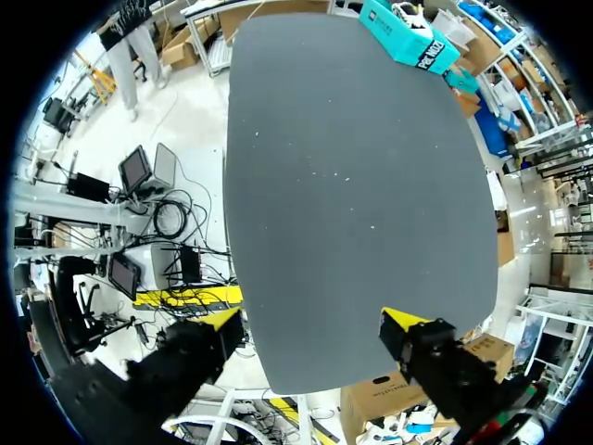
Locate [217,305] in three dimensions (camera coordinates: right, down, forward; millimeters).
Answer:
(-542, 405, 1006)

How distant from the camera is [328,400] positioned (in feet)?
3.459

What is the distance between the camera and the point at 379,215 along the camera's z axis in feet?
1.108

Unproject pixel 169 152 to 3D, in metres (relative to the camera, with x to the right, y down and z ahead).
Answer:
(-0.819, -0.492, 0.839)

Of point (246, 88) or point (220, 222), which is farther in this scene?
point (220, 222)

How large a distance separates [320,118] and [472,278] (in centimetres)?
52.6

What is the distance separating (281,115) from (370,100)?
0.208 m

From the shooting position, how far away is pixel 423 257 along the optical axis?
0.345 m

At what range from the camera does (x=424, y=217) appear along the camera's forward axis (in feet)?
1.143

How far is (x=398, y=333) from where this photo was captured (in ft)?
0.254

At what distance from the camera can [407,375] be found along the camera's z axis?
0.063 meters

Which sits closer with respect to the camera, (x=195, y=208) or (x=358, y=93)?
(x=358, y=93)

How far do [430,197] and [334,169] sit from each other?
21.8 centimetres

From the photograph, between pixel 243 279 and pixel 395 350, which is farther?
pixel 243 279

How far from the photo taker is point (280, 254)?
1.046 feet

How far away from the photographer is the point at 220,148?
100.8 centimetres

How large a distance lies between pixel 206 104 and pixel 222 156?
573 mm
